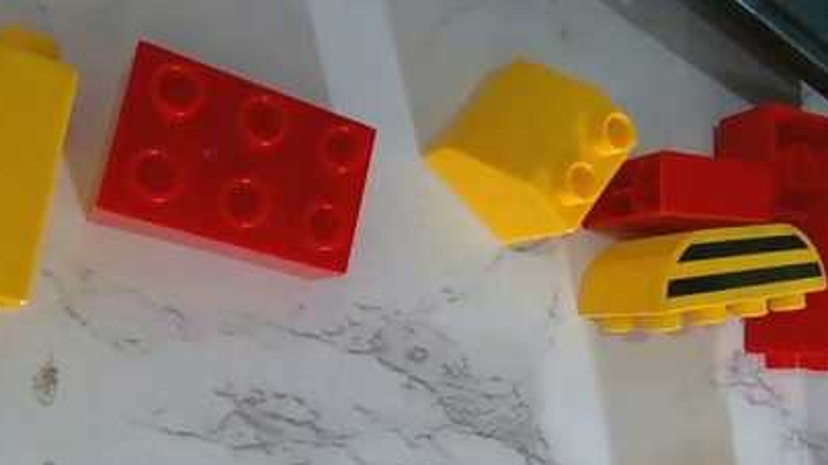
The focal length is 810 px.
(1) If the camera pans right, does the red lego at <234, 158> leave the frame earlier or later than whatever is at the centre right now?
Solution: earlier
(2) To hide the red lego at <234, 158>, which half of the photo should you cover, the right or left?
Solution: left
